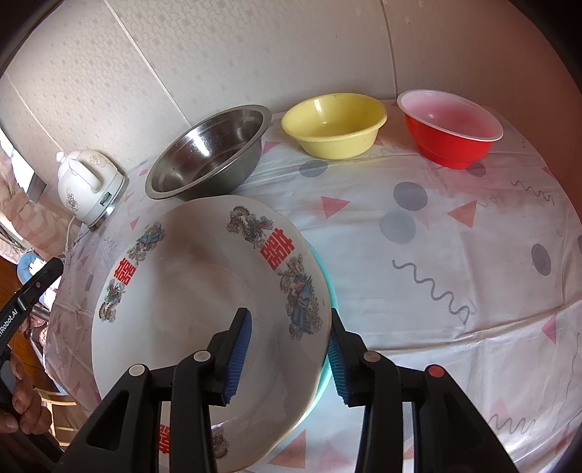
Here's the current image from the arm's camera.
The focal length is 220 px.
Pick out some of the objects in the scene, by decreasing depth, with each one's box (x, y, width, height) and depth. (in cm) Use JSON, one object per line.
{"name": "stainless steel bowl", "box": [146, 105, 125, 95], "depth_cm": 29.9}
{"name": "yellow plastic bowl", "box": [281, 93, 106, 66], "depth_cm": 24.3}

